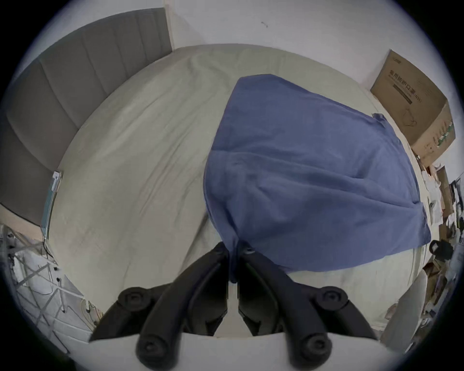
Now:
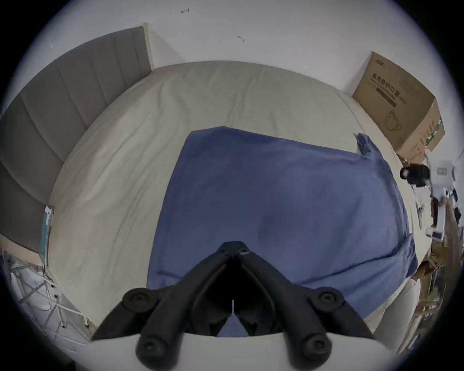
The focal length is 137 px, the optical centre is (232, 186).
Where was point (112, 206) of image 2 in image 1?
[141, 155]
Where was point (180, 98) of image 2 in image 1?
[213, 67]
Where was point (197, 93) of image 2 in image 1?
[229, 63]
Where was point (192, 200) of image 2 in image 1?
[247, 145]
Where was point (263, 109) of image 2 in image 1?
[298, 82]
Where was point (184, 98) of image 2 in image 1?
[217, 67]
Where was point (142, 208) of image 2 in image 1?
[184, 153]
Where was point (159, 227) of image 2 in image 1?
[207, 172]
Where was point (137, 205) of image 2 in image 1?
[176, 150]
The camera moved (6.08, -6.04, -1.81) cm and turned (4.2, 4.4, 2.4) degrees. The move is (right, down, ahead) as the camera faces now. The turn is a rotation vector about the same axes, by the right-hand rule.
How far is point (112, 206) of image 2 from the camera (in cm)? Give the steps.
Same point in image 1: (141, 155)
Lens distortion: too large to triangulate
Depth by eye: about 17.4 cm
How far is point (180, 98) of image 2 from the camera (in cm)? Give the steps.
Same point in image 1: (213, 67)
Lens distortion: too large to triangulate
Depth by eye: about 33.1 cm
